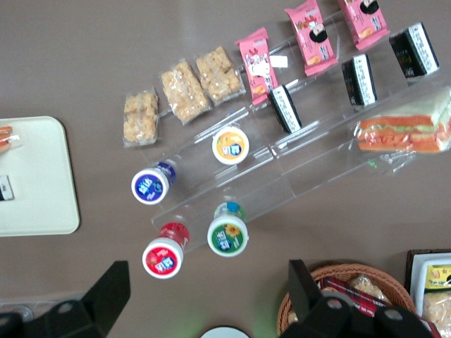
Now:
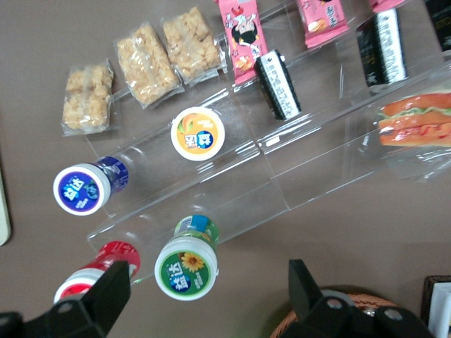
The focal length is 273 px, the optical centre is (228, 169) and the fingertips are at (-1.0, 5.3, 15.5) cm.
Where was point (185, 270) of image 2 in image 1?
[227, 235]
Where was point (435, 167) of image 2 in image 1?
[397, 165]
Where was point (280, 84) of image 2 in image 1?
[286, 108]
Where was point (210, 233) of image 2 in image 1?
[240, 214]
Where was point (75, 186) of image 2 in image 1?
[146, 183]
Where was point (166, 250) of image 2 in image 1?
[214, 223]
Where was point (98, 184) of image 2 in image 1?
[162, 182]
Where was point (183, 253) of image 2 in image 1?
[226, 224]
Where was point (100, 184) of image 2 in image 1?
[163, 182]
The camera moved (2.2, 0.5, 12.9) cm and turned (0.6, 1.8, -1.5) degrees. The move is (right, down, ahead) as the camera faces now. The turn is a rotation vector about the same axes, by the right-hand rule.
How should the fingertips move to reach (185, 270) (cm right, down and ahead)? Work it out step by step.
In image 1: (227, 235)
Lens distortion: small
With the camera's turn undone = (227, 235) rotated by (-0.6, -1.8, 1.5) degrees = (217, 238)
Disparity in x = 217 - 185 = 32 px
Pixels from centre = 217 - 228 = -11 px
Depth = (focal length * move right - pixels from centre * move ahead) / disparity = (273 * 2.2 - (-11) * 12.9) / 32 = (600.6 - (-141.9)) / 32 = 742.5 / 32 = 23.2 cm
Right of the camera = (x - centre x) * depth / focal length = (185 - 228) * 23.2 / 273 = -3.7 cm
Down from the camera = (y - centre y) * depth / focal length = (270 - 169) * 23.2 / 273 = 8.6 cm
From the fingertips = (right, down, depth) - fingertips = (-3.7, 8.6, 23.2) - (-1.0, 5.3, 15.5) = (-2.7, 3.3, 7.7) cm
Between the fingers? no
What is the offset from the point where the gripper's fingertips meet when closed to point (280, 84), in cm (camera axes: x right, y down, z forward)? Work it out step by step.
In image 1: (286, 108)
Lens distortion: small
With the camera's turn undone = (286, 108) rotated by (-0.6, -1.8, 1.5) degrees = (278, 113)
Disparity in y = 113 - 84 = 29 px
Pixels from centre = 113 - 169 = -56 px
Depth = (focal length * move down - pixels from centre * move ahead) / disparity = (273 * 0.5 - (-56) * 12.9) / 29 = (136.5 - (-722.4)) / 29 = 858.9 / 29 = 29.6 cm
Right of the camera = (x - centre x) * depth / focal length = (280 - 228) * 29.6 / 273 = 5.6 cm
Down from the camera = (y - centre y) * depth / focal length = (84 - 169) * 29.6 / 273 = -9.2 cm
From the fingertips = (right, down, depth) - fingertips = (5.6, -9.2, 29.6) - (-1.0, 5.3, 15.5) = (6.6, -14.5, 14.1) cm
Between the fingers? no
